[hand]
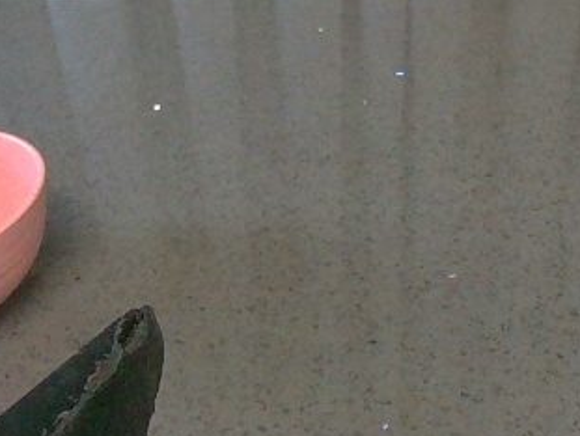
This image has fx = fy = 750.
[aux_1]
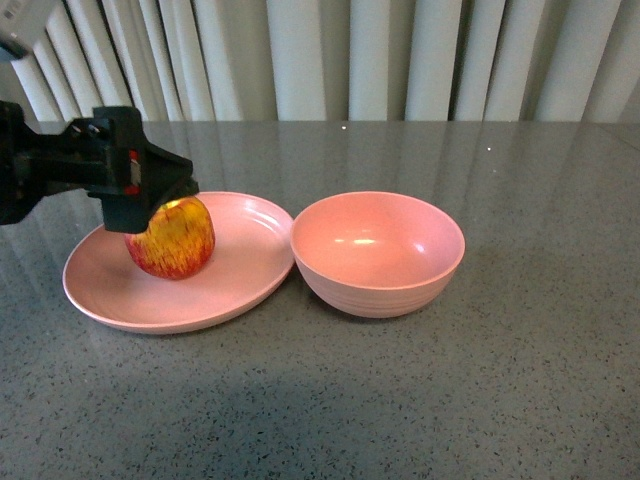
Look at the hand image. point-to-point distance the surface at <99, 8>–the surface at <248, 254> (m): 0.400
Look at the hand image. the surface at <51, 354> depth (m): 0.321
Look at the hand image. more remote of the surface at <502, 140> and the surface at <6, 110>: surface at <6, 110>
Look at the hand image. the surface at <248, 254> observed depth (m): 0.367
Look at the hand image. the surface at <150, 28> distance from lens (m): 0.631
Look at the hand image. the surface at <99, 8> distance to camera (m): 0.676
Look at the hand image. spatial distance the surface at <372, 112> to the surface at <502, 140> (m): 0.090
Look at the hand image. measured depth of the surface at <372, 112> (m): 0.485
